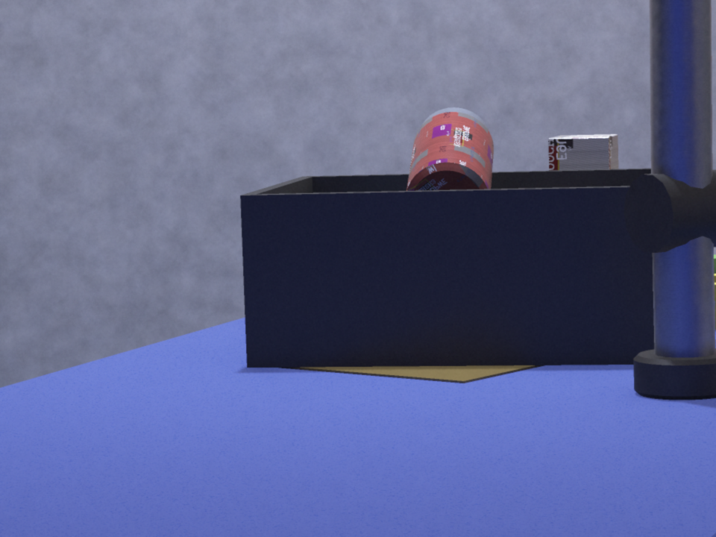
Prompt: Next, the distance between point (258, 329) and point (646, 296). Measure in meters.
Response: 0.38

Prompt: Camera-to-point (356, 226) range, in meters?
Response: 2.29

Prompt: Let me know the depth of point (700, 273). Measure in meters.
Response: 2.05

